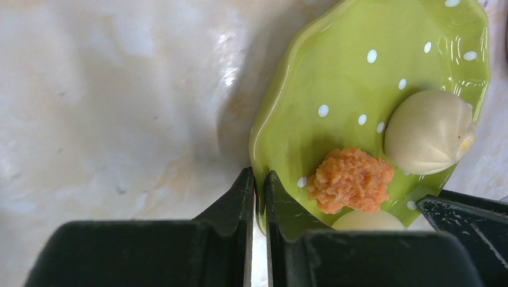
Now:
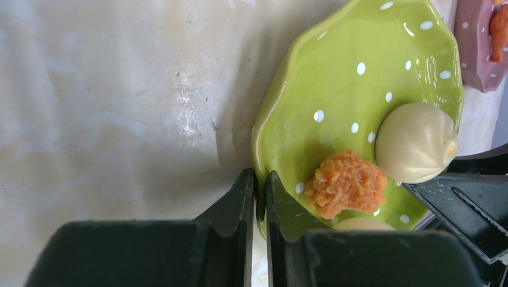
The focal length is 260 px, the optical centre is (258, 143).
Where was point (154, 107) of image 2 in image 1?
[39, 187]
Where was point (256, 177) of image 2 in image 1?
moved
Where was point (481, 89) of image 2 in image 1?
out of view
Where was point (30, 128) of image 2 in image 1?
out of view
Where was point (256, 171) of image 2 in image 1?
moved
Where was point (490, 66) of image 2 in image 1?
out of view
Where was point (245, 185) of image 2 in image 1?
on the gripper
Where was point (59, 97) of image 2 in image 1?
out of view
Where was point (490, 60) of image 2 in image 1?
out of view
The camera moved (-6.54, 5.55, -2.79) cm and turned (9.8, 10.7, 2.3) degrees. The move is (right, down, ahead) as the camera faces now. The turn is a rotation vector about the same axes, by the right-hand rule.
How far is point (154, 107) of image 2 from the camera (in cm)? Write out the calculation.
Match in image 1: (39, 187)
Lens distortion: small
With the camera's turn undone = (39, 187) rotated by (-9.8, -10.7, -2.3) degrees = (-74, 263)
Shift in x = -74 - 154 = -228 px
Pixels from centre = -74 - 258 = -332 px
Depth = (focal length * move right - pixels from centre * move ahead) / shift = (260 * (-6.54) - (-332) * (-2.79)) / (-228) = (-1700.4 - 926.28) / (-228) = -2626.68 / (-228) = 11.5 cm
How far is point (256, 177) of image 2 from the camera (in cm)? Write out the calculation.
Match in image 1: it moved, so can't triangulate
Depth ≈ 13.5 cm
